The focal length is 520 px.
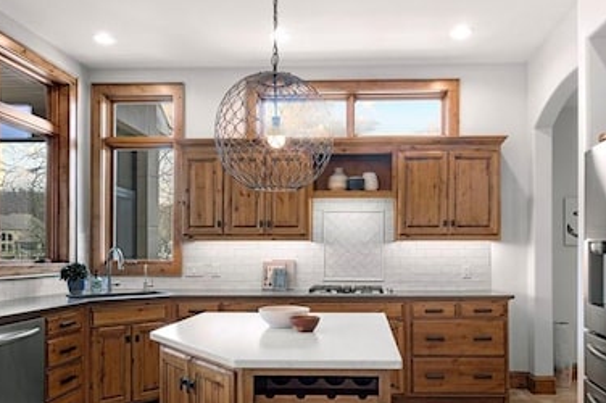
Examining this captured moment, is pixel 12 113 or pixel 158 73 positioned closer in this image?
pixel 12 113

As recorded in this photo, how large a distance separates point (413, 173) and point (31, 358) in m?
3.33

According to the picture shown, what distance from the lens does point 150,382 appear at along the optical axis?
445 centimetres

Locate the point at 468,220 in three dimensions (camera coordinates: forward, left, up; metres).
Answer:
(4.72, -1.55, -0.18)

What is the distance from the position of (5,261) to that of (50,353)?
3.38ft

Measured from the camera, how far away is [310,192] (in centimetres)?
497

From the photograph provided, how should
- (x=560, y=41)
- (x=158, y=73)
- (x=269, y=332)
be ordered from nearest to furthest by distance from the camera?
(x=269, y=332) < (x=560, y=41) < (x=158, y=73)

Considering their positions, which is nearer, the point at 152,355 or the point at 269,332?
the point at 269,332

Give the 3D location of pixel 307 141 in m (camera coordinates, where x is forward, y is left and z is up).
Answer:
(2.57, -0.03, 0.29)

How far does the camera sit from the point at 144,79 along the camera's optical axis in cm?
554

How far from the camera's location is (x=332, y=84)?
5.26 meters

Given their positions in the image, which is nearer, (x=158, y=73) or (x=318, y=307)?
(x=318, y=307)

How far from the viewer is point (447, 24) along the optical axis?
4243 millimetres

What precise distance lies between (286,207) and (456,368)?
214cm

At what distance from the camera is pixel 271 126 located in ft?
8.30

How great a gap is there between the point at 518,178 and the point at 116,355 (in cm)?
398

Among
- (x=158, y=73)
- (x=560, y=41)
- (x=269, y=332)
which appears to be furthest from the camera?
(x=158, y=73)

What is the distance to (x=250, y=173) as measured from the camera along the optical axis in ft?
9.44

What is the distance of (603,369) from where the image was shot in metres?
2.36

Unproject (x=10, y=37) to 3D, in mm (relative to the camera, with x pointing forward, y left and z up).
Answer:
(4397, 2266, 1265)

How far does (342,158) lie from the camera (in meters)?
5.25

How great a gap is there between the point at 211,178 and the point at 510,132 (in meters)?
2.94

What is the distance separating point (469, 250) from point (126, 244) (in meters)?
3.49
